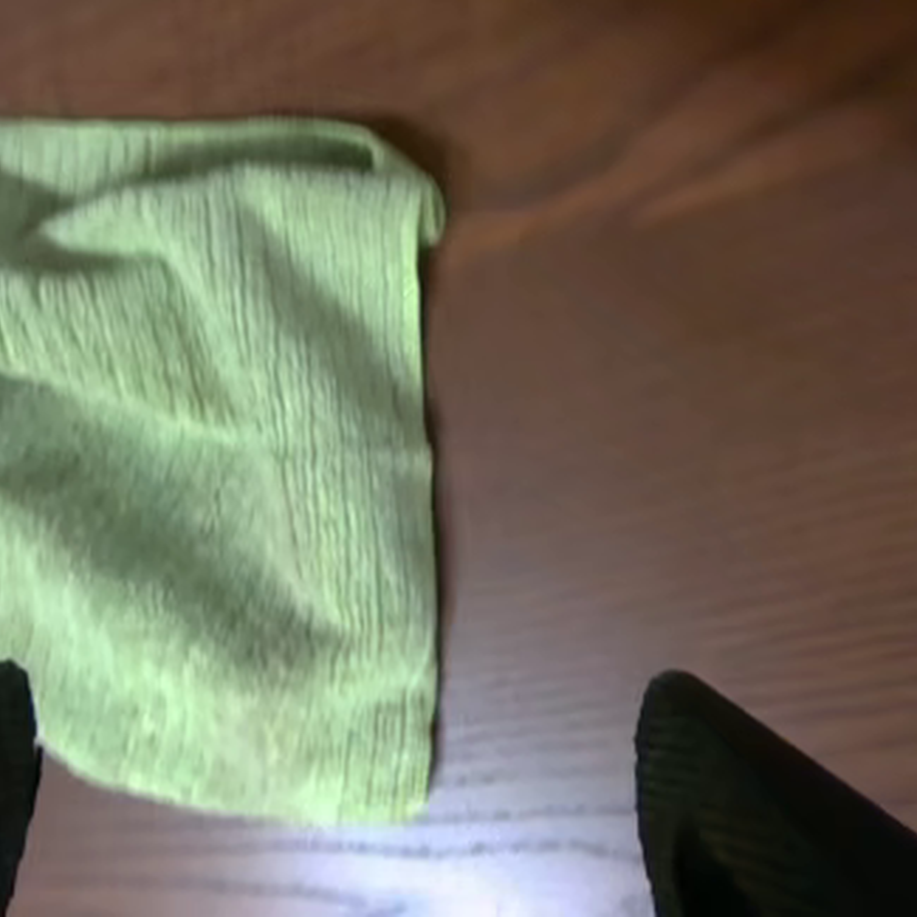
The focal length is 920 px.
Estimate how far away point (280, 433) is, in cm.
25.2
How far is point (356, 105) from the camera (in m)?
0.278
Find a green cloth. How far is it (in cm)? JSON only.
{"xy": [77, 314], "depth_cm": 27.4}
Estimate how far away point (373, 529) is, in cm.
25.1
